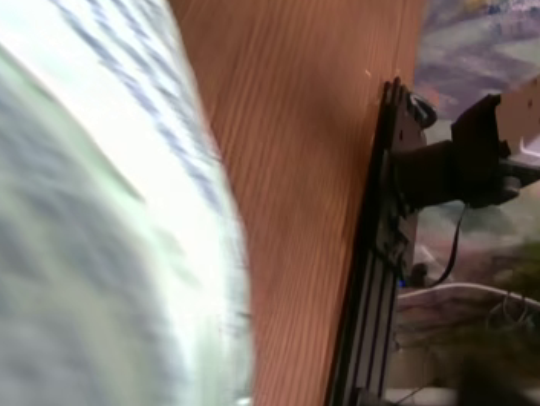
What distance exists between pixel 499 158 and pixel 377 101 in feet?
0.66

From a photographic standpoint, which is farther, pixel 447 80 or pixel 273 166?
pixel 447 80

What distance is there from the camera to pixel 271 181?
42.1 cm

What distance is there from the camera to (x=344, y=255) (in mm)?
477

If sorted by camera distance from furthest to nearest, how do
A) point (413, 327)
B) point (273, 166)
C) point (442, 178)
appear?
point (413, 327), point (442, 178), point (273, 166)

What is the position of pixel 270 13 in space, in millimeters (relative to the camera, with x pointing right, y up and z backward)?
(0, 180, -470)

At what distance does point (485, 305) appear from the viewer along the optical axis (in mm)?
1372

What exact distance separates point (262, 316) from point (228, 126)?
0.15m

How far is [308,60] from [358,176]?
131 millimetres

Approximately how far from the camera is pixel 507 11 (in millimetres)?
920

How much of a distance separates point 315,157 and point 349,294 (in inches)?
5.24

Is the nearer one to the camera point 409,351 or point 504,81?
point 504,81

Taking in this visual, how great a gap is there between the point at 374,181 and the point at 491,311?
102.0cm

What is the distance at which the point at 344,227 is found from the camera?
0.49 m

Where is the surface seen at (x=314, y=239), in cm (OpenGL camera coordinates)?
(4.0, -3.3, -44.7)

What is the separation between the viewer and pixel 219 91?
0.40m

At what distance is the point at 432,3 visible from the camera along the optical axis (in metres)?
0.94

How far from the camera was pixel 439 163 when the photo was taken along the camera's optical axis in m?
0.48

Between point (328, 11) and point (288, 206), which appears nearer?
point (288, 206)

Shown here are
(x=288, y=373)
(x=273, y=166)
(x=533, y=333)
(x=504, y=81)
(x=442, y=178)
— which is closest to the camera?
(x=288, y=373)

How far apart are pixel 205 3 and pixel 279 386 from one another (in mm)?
310

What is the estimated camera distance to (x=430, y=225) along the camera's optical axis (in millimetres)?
1321

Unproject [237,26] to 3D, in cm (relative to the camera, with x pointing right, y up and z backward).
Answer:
(-2.8, 15.3, -43.1)
